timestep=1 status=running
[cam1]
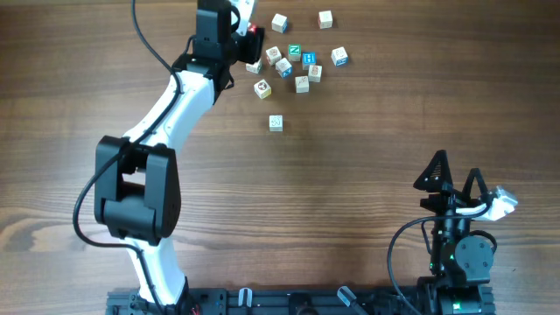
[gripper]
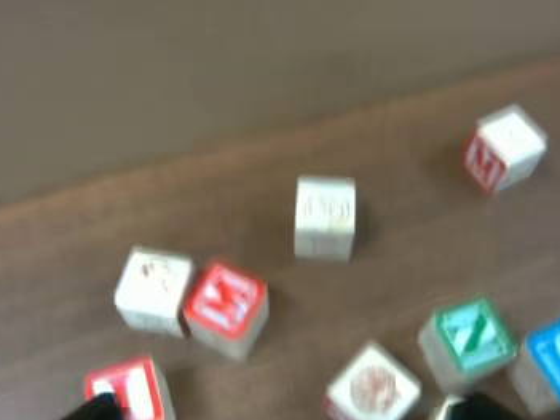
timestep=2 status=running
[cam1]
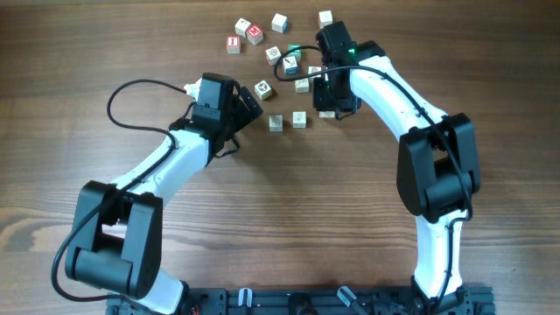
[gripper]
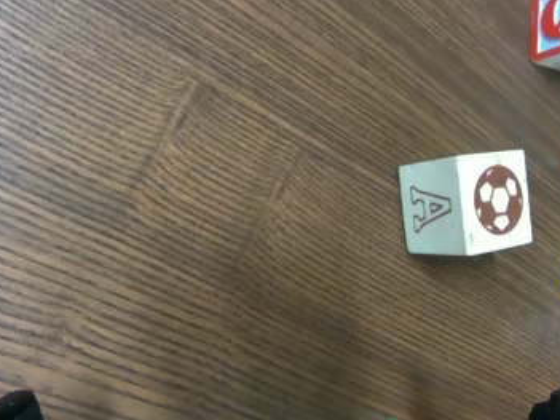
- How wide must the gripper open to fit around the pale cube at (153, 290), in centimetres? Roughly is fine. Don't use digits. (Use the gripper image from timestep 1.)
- Three centimetres
